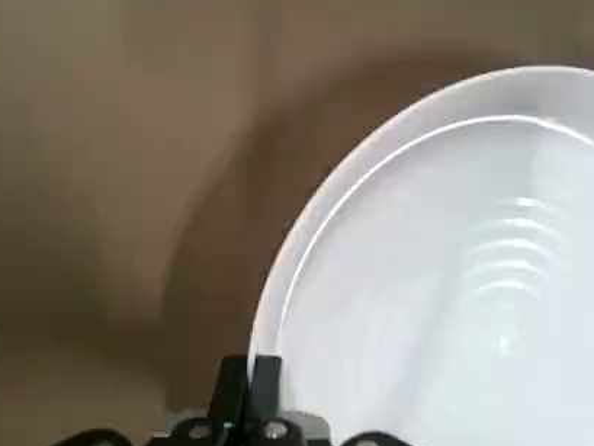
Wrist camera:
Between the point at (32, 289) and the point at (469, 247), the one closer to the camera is the point at (32, 289).
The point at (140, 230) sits 15.5 centimetres from the camera.
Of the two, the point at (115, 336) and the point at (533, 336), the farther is the point at (533, 336).
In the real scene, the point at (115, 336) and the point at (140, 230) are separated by 3.1 centimetres, point to point.
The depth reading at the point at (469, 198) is 16.9 centimetres.
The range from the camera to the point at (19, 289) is 14.9 centimetres.
